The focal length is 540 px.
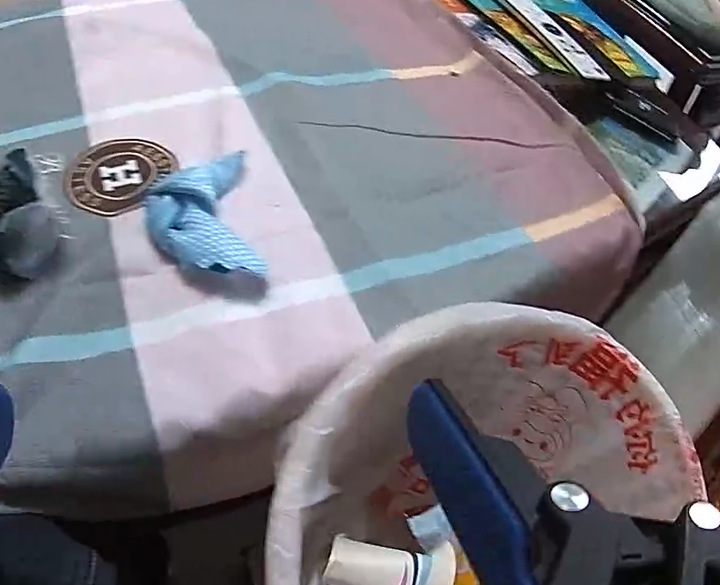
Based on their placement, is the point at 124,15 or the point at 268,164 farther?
the point at 124,15

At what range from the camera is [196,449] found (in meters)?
0.266

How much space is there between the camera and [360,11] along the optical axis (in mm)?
549

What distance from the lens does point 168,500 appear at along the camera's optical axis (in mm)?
294

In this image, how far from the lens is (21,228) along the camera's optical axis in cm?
25.9

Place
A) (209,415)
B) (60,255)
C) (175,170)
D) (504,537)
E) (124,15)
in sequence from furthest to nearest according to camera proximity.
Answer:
1. (124,15)
2. (175,170)
3. (60,255)
4. (209,415)
5. (504,537)

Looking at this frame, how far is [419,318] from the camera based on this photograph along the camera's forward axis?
1.043 ft

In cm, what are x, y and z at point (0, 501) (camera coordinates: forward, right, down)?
(21.7, -17.4, 11.5)

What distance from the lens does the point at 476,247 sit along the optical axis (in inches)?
14.70

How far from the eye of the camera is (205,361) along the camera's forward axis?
11.08 inches

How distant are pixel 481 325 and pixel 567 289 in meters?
0.111

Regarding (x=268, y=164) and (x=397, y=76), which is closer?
(x=268, y=164)

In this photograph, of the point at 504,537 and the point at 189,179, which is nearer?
the point at 504,537

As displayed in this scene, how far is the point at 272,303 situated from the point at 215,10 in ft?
1.209

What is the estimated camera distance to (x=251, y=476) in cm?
31.5

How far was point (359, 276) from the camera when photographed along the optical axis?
33.7cm

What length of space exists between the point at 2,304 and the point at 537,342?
33.6cm

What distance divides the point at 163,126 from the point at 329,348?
22.0cm

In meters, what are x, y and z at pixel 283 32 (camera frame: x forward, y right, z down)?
(0.492, -0.066, -0.257)

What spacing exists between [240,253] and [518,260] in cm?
19.6

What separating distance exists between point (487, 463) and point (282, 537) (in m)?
0.165

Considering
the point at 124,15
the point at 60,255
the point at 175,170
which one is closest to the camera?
the point at 60,255

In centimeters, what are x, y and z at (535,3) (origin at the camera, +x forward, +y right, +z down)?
(62.3, 25.8, -36.5)
